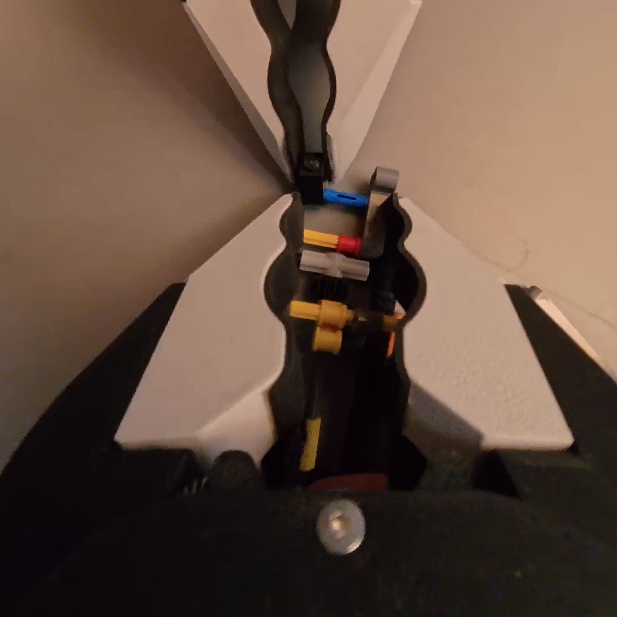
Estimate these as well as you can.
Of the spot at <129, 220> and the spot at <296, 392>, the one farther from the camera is the spot at <129, 220>.
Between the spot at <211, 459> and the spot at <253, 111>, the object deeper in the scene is the spot at <253, 111>.
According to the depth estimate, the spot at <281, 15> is 112 mm from the camera.
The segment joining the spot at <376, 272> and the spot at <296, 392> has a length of 76 mm.
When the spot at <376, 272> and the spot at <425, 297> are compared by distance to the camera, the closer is the spot at <425, 297>.
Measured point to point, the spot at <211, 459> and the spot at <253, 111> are 100 mm apart.
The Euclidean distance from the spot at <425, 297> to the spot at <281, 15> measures 94 mm.
